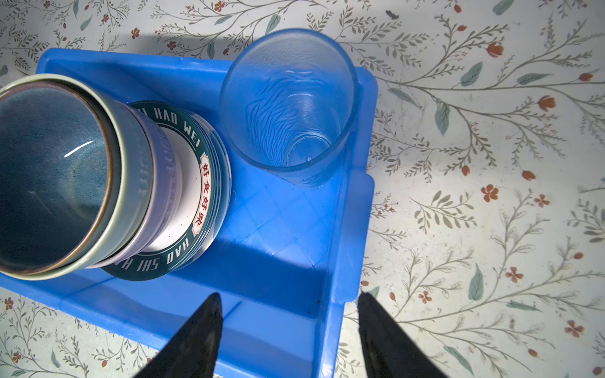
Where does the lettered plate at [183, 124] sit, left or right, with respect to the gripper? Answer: left
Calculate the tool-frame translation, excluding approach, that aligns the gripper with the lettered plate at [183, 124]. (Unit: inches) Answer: left by 4.9, up by 1.3
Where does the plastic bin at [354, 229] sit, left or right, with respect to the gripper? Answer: right
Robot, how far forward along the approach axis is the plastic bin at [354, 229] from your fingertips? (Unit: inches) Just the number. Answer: 2.5
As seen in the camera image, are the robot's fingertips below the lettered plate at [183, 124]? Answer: yes
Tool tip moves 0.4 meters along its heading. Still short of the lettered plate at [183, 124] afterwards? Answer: no
